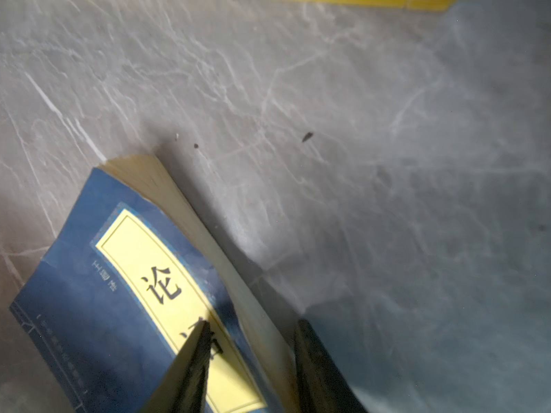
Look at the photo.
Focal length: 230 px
Q: Is the point at <190, 243> less than 20 centimeters from the camera? Reply YES or NO.
A: YES
Q: Along the viewing direction, how far away is the grey marbled tabletop near <358, 107>?
A: Its depth is about 8.3 centimeters.
Q: depth from camera for the point at <47, 278>
A: 11.2 centimeters or so.
Q: Say whether the point at <158, 391> sits closer to the lens than the point at <478, 188> does. Reply YES or NO.
A: YES
